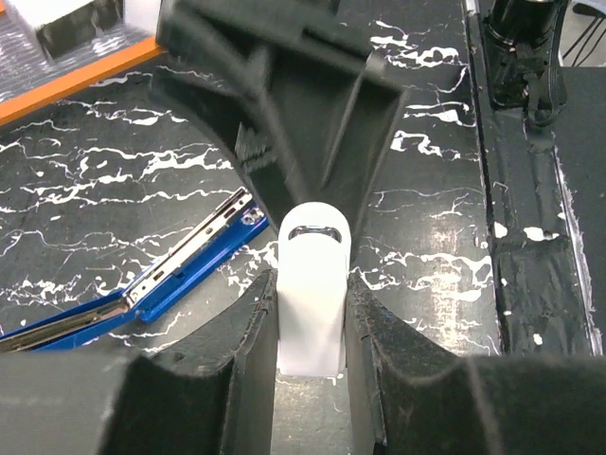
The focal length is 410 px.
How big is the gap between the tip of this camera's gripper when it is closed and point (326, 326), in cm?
2.2

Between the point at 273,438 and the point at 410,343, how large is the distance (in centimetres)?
27.2

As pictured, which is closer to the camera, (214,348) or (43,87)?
(214,348)

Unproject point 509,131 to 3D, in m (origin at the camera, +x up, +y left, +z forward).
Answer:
(0.092, -0.199, 0.384)

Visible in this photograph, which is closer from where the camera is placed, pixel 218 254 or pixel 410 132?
pixel 218 254

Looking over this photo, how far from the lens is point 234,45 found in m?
0.153

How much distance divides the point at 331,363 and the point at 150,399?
105mm

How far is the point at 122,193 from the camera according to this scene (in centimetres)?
41.2

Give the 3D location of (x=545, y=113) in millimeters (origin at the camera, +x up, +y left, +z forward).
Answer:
(109, -232, 380)

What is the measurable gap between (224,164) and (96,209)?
0.134m

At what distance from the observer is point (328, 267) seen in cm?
12.3

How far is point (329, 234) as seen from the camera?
0.143m

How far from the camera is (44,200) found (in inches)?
16.56

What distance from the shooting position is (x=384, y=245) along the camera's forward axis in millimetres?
357

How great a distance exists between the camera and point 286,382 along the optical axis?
0.325 m

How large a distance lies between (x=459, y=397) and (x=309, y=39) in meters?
0.150

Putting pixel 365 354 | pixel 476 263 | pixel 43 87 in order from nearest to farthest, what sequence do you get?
pixel 365 354 < pixel 476 263 < pixel 43 87

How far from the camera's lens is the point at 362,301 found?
109 millimetres

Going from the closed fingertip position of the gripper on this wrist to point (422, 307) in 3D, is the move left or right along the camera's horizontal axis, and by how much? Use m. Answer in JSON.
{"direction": "right", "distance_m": 0.096}

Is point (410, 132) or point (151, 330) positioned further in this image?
point (410, 132)

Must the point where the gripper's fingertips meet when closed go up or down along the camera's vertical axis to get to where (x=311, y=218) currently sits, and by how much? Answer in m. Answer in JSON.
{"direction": "up", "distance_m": 0.022}

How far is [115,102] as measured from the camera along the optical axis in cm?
45.7

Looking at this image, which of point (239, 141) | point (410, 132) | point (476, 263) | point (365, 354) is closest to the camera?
point (365, 354)

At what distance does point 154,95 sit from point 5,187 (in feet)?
1.062

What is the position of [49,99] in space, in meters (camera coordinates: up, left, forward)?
(0.137, 0.270, 0.444)

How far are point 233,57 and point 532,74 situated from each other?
355mm

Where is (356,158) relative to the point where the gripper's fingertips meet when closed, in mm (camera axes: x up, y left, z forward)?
(49, -20, 27)
